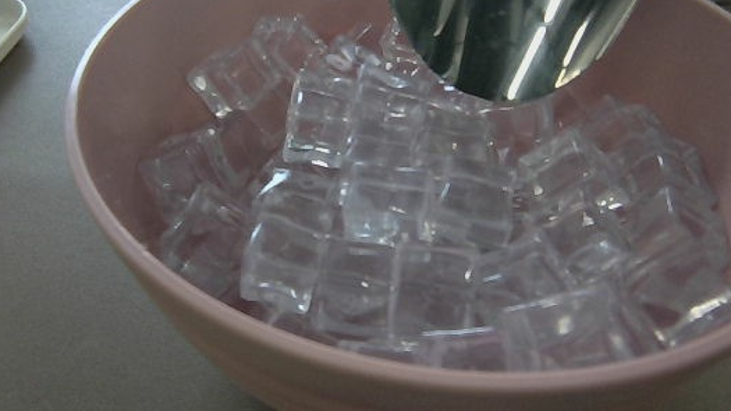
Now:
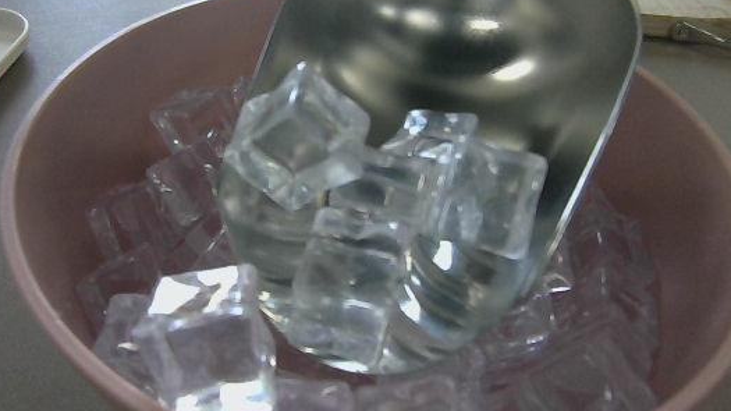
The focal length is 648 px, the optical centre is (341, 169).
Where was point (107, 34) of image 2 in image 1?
[109, 16]
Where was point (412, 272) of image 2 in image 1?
moved
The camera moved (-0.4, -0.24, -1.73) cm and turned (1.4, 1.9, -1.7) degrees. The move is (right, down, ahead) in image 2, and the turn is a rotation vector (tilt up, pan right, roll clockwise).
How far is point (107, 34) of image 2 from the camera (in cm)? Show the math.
Same point in image 1: (109, 16)
Lens distortion: small
Corrected for the turn = (109, 16) rotated by (-1.4, -1.9, 1.7) degrees = (90, 24)
Shift in x = 90 - 107 = -17 px
Pixels from centre = 90 - 341 = -251 px
Depth = (focal length · move right - pixels from centre · move ahead) / shift = (648 · (-0.4) - (-251) · (-1.73)) / (-17) = (-259.2 - 434.23) / (-17) = -693.43 / (-17) = 40.8 cm
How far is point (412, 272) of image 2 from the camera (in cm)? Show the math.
Same point in image 1: it moved, so can't triangulate
Estimated depth ≈ 16.7 cm
